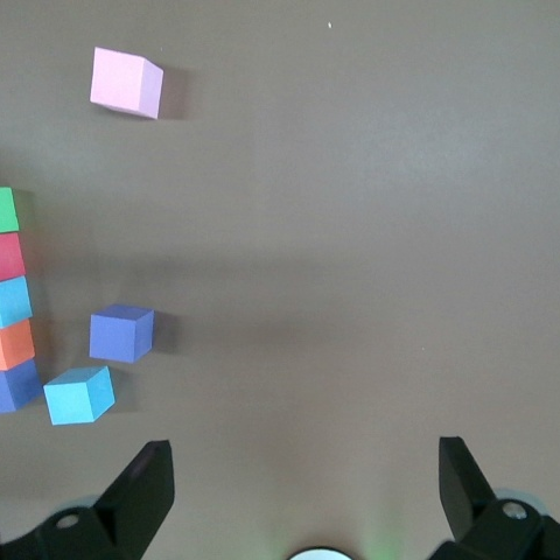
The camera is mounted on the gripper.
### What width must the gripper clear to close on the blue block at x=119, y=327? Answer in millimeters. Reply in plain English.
The estimated width of the blue block at x=119, y=327 is 79 millimeters.

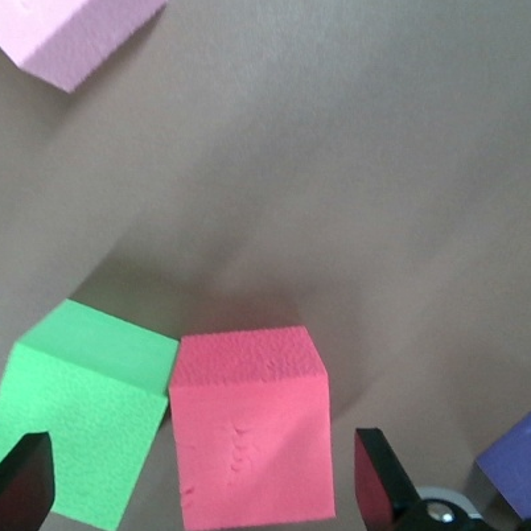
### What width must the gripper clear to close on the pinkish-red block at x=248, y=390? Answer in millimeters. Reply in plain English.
The estimated width of the pinkish-red block at x=248, y=390 is 59 millimeters.

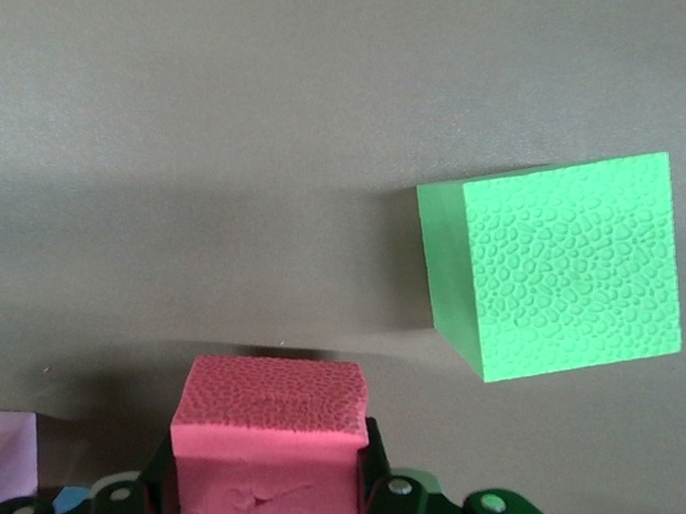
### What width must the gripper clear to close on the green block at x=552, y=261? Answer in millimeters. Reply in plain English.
The estimated width of the green block at x=552, y=261 is 80 millimeters.

